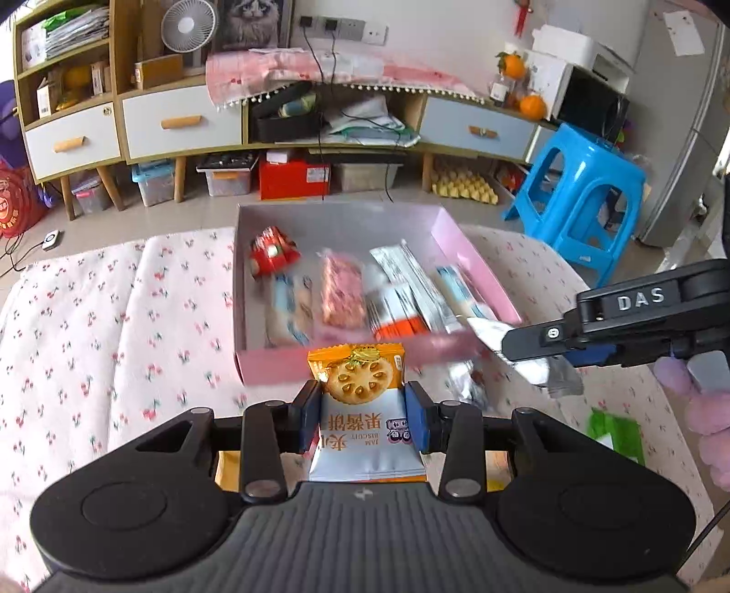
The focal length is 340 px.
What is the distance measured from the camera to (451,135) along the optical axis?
101.5 centimetres

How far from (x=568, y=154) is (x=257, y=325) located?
1016mm

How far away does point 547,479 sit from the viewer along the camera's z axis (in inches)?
2.19

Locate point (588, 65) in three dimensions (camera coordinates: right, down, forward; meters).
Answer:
(0.830, -0.896, 0.779)

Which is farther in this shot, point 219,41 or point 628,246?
point 628,246

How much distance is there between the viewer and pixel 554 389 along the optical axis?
169 mm

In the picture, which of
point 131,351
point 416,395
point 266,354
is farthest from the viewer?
point 131,351

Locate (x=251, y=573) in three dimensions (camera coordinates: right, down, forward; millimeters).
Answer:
(-17, 40, 38)

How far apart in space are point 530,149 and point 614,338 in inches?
50.84

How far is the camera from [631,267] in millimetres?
1252

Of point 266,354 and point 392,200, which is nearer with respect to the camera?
point 266,354

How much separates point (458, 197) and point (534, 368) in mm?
1199

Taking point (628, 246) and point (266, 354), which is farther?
point (628, 246)

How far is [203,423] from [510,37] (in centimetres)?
157.8

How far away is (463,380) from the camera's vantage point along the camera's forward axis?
0.277 m

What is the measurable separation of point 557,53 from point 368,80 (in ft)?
2.568

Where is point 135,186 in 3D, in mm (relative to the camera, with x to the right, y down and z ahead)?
(-797, -434, 942)

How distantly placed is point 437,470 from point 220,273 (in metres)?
0.278

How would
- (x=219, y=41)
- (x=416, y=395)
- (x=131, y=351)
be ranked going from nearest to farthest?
(x=416, y=395)
(x=131, y=351)
(x=219, y=41)

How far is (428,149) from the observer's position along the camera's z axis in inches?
40.91

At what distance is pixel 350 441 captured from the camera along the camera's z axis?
13.1cm

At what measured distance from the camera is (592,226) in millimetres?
1076

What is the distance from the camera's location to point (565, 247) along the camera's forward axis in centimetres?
89.9
